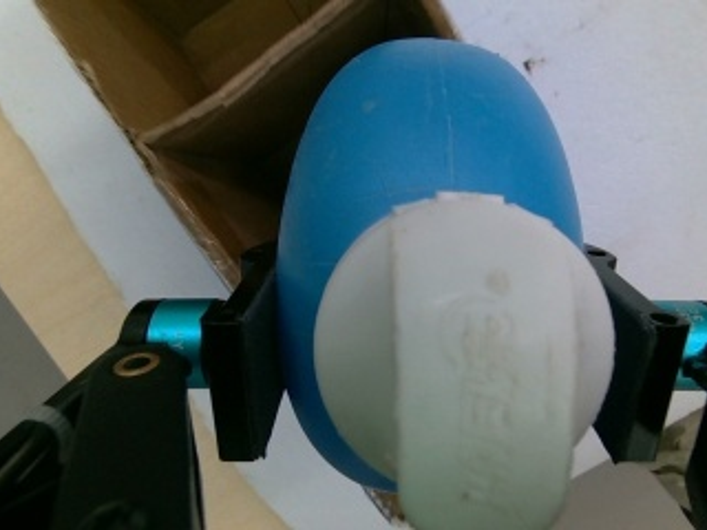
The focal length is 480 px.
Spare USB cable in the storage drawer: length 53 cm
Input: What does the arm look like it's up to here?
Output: It seems to be moving a gripped item into or out of the divided cardboard box.
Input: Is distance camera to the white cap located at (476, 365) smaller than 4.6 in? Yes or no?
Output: Yes
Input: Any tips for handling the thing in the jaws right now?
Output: Keep a firm, even squeeze on both sides of the smooth rounded body so it doesn't slip or twist.
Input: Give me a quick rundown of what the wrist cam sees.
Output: A blue bottle with a white cap is held between two black gripper jaws with teal fittings. Behind it is an open cardboard box with a divider, sitting on a white surface. There's a strip of light wood-coloured surface along the left.
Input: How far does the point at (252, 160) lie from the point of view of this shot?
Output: It's 11.6 in away.
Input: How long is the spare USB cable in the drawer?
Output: The spare USB cable is 53 cm long.
